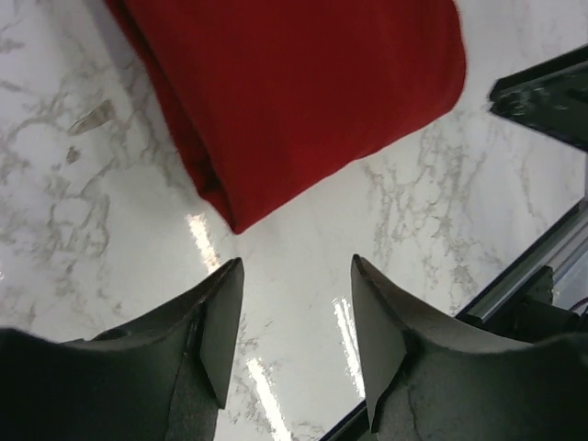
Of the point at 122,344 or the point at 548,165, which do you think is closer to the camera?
the point at 122,344

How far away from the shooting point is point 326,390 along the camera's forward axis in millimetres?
309

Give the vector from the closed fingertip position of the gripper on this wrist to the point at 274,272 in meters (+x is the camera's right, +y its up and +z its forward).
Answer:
(-0.016, -0.018, 0.110)

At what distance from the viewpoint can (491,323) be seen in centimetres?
44.8

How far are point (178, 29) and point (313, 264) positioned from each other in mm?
181

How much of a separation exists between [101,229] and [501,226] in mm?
432

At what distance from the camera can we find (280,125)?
180 mm

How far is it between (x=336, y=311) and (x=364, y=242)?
0.063 meters

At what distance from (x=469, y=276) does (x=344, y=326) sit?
0.192m

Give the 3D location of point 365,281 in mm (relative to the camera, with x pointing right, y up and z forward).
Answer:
(21, -19, 114)

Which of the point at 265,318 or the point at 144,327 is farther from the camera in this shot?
the point at 265,318

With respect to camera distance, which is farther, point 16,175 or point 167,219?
point 167,219

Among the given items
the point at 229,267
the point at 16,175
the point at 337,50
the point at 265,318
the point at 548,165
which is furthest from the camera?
the point at 548,165

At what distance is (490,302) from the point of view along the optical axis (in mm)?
448

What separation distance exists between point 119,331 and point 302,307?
0.210 meters

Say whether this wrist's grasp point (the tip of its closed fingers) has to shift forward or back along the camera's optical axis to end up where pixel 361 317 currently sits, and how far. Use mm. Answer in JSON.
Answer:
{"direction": "back", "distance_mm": 27}

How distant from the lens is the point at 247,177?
0.172 metres

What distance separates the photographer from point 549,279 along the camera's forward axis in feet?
1.734

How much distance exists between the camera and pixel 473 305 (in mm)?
430

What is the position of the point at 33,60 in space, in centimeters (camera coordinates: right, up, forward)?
(-12.3, 7.5, 16.5)

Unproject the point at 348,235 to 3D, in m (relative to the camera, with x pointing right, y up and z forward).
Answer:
(0.040, -0.011, 0.295)

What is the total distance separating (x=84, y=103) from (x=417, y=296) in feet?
1.053

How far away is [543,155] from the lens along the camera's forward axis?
0.474 m

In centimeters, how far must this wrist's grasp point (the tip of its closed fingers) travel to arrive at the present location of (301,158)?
6.5

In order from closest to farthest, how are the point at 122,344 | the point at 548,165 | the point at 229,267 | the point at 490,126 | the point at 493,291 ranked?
the point at 122,344
the point at 229,267
the point at 490,126
the point at 493,291
the point at 548,165

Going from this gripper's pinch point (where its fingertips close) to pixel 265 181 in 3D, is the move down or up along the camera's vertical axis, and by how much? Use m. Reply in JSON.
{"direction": "up", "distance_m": 0.039}

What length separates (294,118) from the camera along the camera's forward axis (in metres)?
0.184
